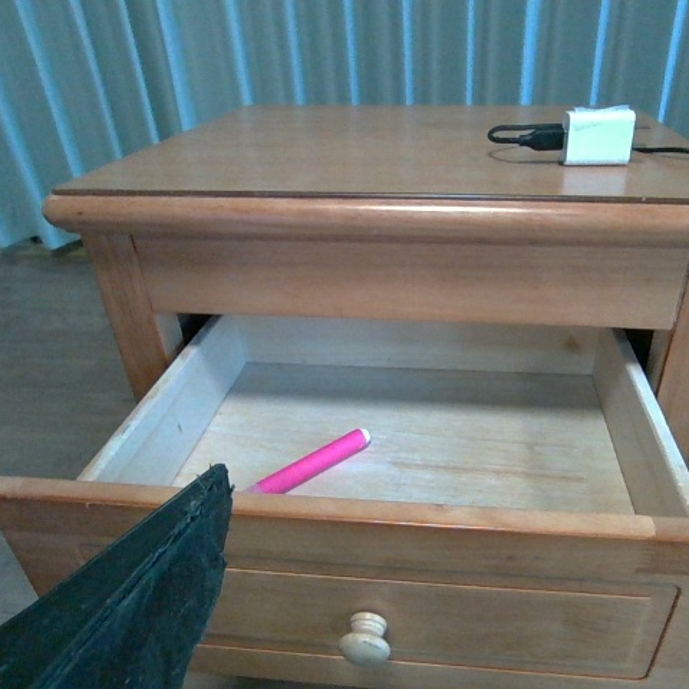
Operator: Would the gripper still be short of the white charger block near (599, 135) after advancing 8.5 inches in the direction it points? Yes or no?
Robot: Yes.
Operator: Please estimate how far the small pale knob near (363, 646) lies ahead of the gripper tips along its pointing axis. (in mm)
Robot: 88 millimetres.
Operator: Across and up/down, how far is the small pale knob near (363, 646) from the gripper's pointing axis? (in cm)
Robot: Left by 2.9 centimetres, then down by 18.8 centimetres.
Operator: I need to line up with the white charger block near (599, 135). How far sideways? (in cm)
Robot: Right by 12.8 centimetres.
